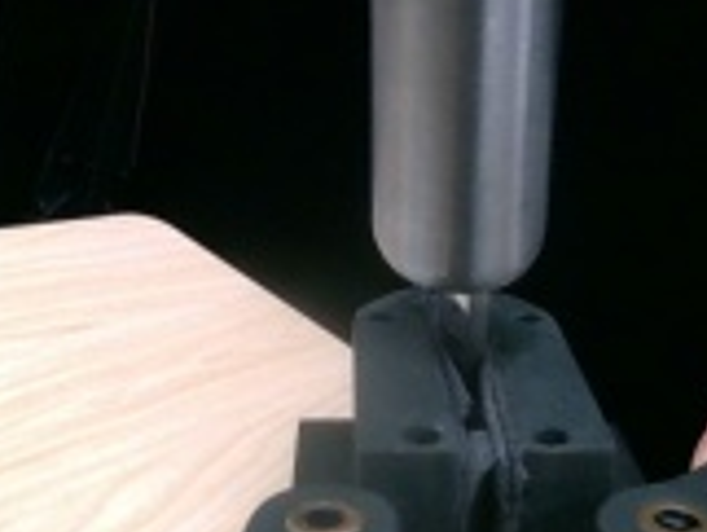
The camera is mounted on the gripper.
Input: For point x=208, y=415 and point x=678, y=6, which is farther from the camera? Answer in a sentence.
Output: Point x=678, y=6 sits farther back.
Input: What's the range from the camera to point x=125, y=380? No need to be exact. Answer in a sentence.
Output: The camera is 49 cm from point x=125, y=380.
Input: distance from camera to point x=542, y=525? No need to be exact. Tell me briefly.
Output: Somewhere near 8 cm.
